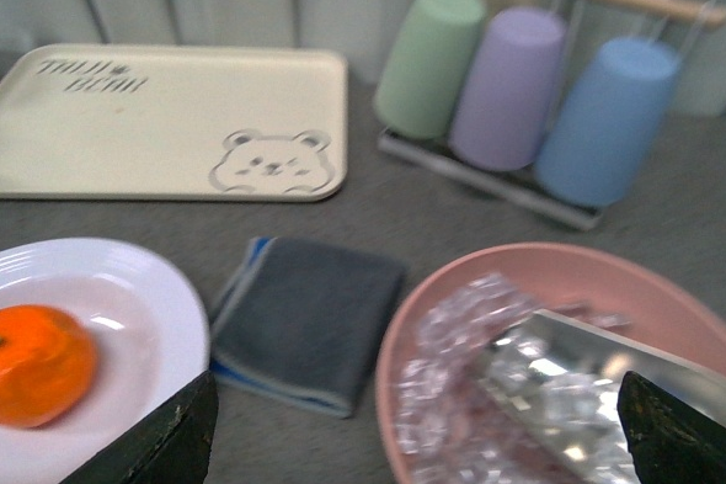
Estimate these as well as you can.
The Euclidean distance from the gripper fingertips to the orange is 10.6 in.
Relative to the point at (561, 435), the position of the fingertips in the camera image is higher.
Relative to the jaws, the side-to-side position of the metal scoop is 3.7 in right.
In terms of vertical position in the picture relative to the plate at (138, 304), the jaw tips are further down.
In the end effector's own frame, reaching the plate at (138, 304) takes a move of 6.9 in left, 5.0 in down and 8.6 in forward.
